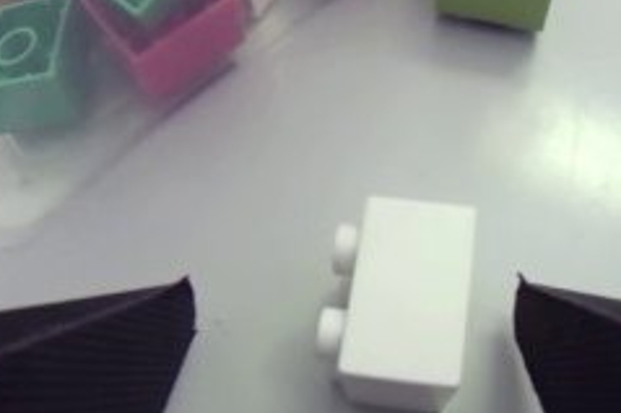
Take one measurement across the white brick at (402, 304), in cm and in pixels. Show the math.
Real size ≈ 1.9 cm
Edge pixels: (346, 297), (469, 313)
Size in pixels = √((469 - 346)² + (313 - 297)²) = 124 px
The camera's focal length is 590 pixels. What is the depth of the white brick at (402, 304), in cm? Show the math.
Depth = focal length · real size / size in pixels = 590 · 1.9 / 124 = 9.0 cm
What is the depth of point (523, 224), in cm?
13.1
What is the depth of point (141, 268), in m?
0.13
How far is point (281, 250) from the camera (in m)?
0.13
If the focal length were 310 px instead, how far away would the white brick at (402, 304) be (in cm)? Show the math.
Depth = focal length · real size / size in pixels = 310 · 1.9 / 124 = 4.8 cm
